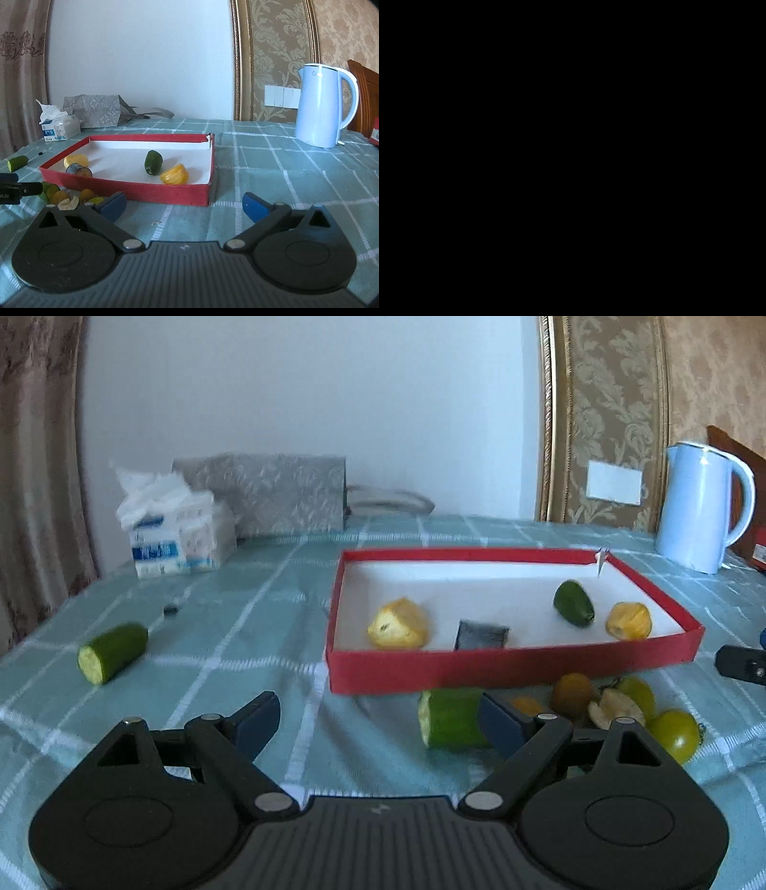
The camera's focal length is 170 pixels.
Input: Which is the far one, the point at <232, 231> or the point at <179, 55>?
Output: The point at <179, 55> is farther.
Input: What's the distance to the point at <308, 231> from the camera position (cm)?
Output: About 5.4 centimeters.
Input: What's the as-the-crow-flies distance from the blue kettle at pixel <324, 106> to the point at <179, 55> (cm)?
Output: Around 65.8 centimeters, point to point.
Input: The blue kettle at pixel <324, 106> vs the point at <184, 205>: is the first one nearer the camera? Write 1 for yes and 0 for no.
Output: 0
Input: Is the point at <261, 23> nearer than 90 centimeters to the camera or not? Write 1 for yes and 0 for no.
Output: 1
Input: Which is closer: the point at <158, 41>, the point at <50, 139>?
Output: The point at <50, 139> is nearer the lens.
